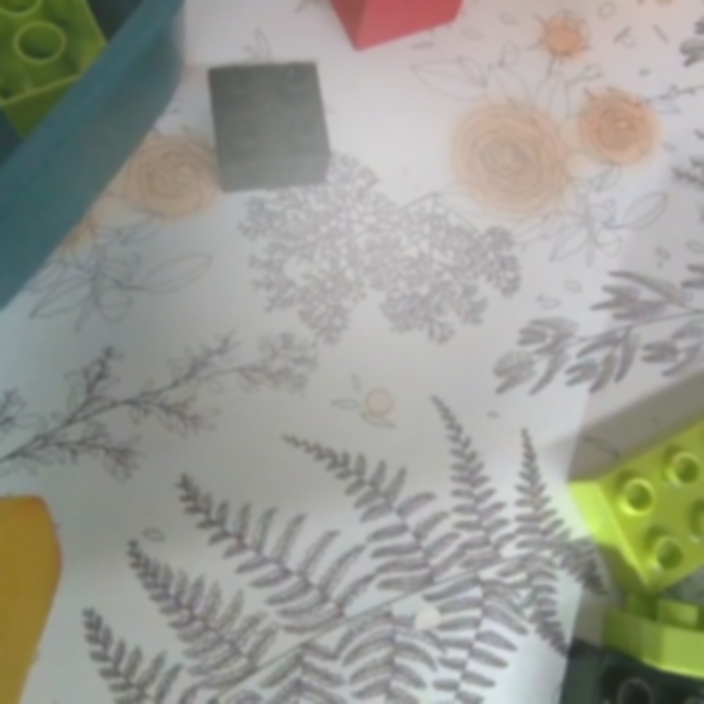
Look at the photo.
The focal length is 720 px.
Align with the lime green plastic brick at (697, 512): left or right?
Right
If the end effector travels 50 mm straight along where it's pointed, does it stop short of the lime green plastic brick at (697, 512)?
Yes
